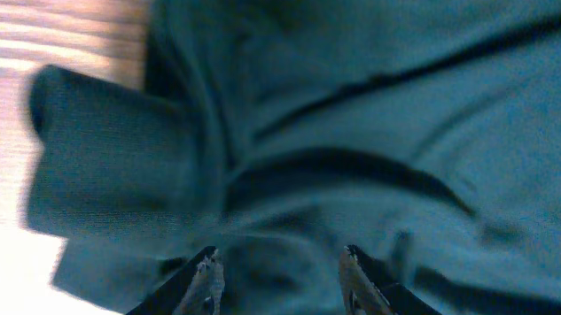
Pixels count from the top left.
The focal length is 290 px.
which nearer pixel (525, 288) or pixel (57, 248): pixel (57, 248)
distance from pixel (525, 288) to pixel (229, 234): 25.2 cm
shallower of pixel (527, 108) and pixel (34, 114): pixel (34, 114)
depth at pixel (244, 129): 18.8 cm
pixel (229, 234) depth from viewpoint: 20.7 cm
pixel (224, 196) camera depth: 19.9 cm
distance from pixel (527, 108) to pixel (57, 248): 35.1 cm
